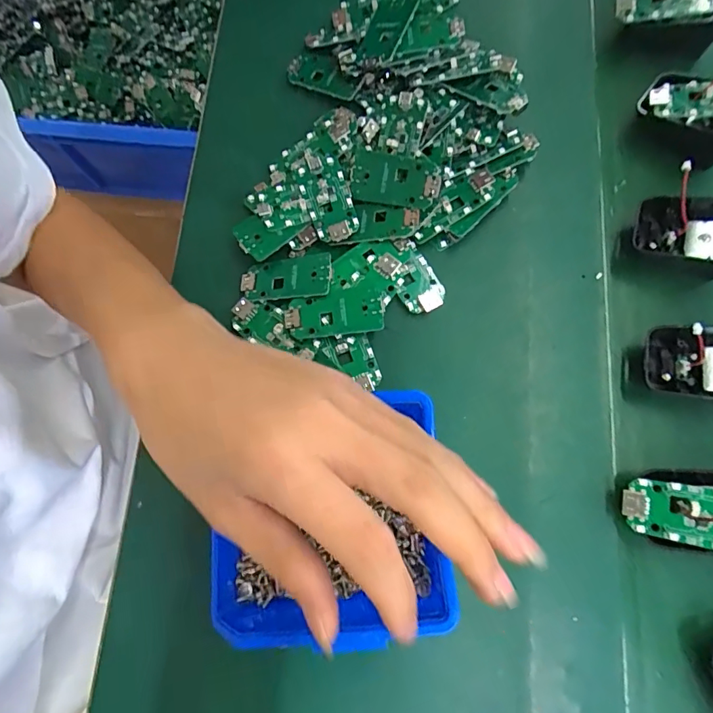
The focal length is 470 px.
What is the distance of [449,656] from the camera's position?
0.879 ft

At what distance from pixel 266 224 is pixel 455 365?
0.158 m

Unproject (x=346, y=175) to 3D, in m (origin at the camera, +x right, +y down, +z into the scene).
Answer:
(-0.007, -0.125, 0.326)

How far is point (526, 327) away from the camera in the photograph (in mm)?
303

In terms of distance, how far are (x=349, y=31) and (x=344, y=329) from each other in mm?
238

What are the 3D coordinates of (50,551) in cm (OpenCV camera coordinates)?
(-17.9, 11.4, 27.6)

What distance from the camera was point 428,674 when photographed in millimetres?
266

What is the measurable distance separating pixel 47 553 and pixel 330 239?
255mm

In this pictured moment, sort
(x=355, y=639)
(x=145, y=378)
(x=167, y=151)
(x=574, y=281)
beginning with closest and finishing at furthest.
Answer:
(x=145, y=378), (x=355, y=639), (x=574, y=281), (x=167, y=151)

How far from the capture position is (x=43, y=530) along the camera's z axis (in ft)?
0.884

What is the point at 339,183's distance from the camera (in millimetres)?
322

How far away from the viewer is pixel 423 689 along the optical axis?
0.264m

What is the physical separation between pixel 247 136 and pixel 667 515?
37.2 centimetres

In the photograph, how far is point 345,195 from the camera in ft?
1.055

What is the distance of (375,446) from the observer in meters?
0.163

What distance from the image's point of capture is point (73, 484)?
28.6cm

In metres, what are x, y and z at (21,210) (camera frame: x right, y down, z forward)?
(-0.180, -0.079, 0.254)

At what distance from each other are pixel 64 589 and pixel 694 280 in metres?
0.451

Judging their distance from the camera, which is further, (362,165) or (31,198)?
(362,165)

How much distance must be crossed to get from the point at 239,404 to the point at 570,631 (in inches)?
9.05

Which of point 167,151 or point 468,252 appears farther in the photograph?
point 167,151

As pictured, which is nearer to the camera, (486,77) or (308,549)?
(308,549)

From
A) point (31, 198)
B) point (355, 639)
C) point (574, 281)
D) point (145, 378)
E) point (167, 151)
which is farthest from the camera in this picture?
point (167, 151)
